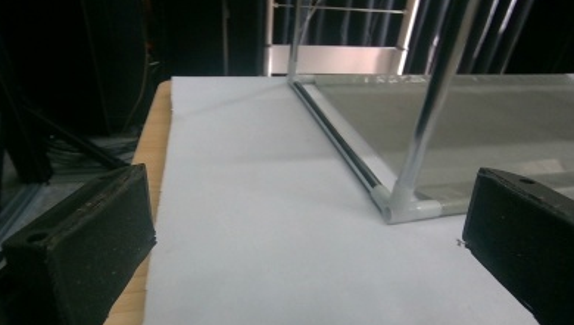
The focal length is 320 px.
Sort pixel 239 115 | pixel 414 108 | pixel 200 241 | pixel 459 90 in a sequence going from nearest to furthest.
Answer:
pixel 200 241 < pixel 239 115 < pixel 414 108 < pixel 459 90

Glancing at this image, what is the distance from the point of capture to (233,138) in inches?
11.09

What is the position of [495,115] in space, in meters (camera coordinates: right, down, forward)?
(0.230, -0.052, 0.358)

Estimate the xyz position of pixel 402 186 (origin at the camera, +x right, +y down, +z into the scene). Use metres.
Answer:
(0.070, 0.014, 0.195)

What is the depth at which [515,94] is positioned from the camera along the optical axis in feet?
1.397

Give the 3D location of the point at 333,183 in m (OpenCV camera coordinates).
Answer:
(0.034, 0.015, 0.234)

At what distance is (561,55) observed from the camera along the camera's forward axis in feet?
4.344

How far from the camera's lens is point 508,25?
1513 millimetres

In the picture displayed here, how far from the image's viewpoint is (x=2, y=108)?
807 mm

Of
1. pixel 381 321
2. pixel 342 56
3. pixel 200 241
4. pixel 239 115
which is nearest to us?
pixel 381 321

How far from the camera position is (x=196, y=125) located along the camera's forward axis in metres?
0.299

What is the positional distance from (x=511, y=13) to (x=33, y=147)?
6.457 feet

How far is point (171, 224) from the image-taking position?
0.186 metres

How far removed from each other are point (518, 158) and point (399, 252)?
17.3cm

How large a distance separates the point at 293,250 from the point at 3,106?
990mm

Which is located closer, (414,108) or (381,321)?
(381,321)

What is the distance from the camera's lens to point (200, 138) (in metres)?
0.277

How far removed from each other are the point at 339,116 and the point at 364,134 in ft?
0.143

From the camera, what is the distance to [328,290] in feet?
0.503

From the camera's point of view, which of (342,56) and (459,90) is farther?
(342,56)

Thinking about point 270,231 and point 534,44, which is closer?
point 270,231

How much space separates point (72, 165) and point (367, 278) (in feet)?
3.854

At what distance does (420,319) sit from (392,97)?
0.301 meters
